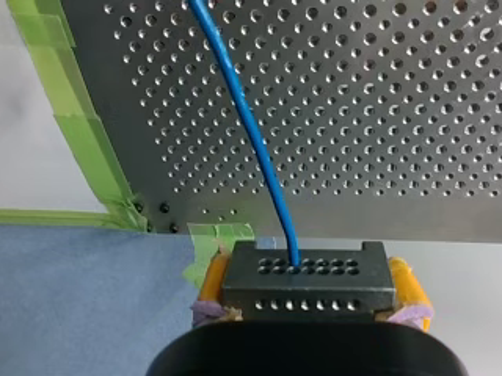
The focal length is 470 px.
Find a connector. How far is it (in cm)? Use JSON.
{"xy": [306, 278], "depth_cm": 11.5}
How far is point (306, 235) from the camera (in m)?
0.499
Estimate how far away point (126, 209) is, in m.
0.503
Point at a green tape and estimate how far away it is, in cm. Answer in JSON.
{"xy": [87, 141], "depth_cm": 44.4}
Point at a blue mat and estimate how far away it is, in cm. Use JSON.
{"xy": [63, 298], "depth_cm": 64.8}
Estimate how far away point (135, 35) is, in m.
0.361
